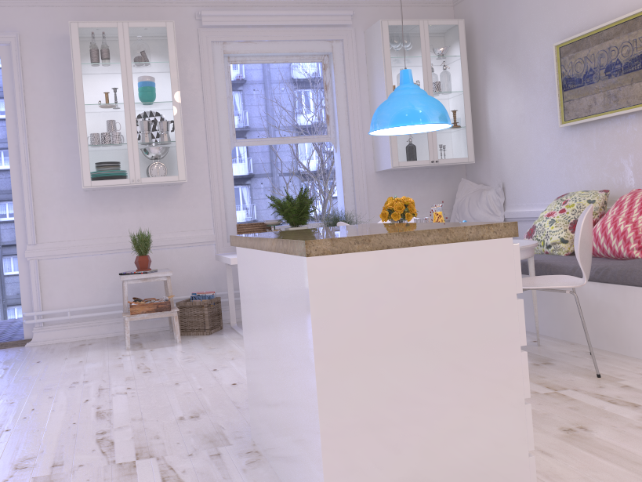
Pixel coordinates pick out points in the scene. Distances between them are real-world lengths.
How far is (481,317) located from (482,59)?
15.7 ft

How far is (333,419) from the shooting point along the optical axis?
191 cm

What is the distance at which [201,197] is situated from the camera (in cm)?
603

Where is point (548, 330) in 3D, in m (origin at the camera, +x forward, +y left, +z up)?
(4.53, -1.45, -0.57)

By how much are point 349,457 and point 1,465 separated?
5.33 ft

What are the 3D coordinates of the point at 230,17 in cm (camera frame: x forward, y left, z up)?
(599, 79, 195)

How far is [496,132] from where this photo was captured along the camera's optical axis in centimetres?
623

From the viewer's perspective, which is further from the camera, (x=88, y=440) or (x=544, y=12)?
(x=544, y=12)

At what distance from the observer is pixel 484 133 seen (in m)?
6.41

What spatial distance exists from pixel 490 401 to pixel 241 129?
463 centimetres

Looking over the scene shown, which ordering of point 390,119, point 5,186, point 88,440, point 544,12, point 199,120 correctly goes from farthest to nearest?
point 5,186 → point 199,120 → point 544,12 → point 390,119 → point 88,440

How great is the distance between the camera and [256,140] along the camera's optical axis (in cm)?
631

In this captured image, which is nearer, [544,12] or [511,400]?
[511,400]

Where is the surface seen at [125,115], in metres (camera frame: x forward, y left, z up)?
(5.44, 1.56, 1.00)

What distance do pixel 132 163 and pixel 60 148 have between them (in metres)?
0.71

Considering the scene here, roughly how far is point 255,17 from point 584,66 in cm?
277

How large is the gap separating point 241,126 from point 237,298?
1.56 meters

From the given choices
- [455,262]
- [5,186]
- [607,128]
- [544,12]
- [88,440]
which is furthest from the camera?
[5,186]

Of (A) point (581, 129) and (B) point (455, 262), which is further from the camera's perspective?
(A) point (581, 129)

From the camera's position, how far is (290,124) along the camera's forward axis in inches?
252

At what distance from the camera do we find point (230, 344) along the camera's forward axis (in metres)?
5.03

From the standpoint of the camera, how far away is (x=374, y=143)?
647 cm

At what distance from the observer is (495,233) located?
2.05 meters
